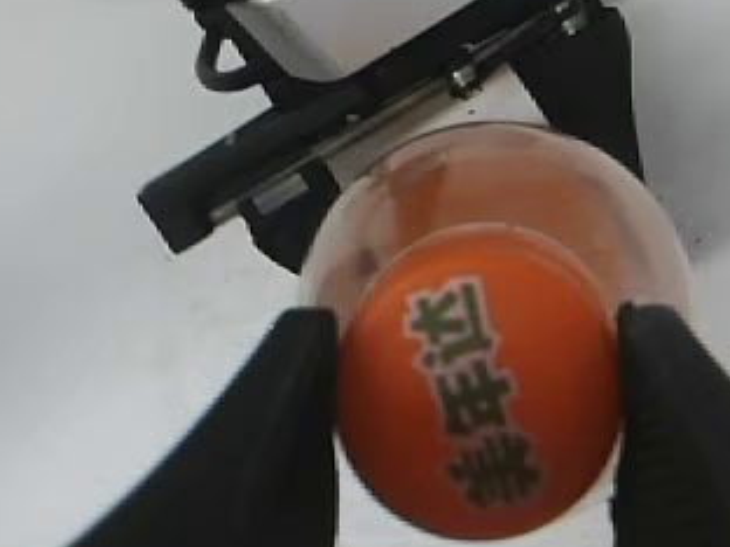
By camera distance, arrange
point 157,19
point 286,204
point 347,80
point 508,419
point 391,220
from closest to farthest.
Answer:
point 508,419, point 391,220, point 347,80, point 286,204, point 157,19

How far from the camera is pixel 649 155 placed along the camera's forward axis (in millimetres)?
339

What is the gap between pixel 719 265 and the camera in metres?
0.337

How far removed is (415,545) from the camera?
359mm

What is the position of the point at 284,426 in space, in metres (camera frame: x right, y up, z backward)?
(-0.006, -0.012, -0.096)

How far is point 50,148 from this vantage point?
37.0 centimetres

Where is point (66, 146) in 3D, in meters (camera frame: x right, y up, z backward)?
(-0.092, 0.040, -0.369)

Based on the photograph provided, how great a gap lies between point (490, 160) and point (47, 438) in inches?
10.21

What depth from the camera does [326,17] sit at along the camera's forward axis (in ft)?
0.663

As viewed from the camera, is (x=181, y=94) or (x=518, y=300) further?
(x=181, y=94)

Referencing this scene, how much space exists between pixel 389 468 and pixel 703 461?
0.033 metres

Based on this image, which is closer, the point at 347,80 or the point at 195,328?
the point at 347,80

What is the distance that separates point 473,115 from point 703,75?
0.070 meters

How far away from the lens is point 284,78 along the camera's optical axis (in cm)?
26.7

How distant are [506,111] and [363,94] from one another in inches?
3.23

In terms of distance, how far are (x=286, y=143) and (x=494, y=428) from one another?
189 millimetres

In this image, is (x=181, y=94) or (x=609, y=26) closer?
(x=609, y=26)

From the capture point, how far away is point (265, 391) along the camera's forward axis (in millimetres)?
101

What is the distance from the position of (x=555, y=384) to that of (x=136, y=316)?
0.906 ft

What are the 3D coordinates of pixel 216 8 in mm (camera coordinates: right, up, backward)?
(-27, 49, -213)

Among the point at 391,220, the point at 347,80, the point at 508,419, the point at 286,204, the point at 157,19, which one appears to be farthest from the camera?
the point at 157,19

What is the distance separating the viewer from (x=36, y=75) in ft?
1.210

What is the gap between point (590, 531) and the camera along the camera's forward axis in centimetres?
35.0
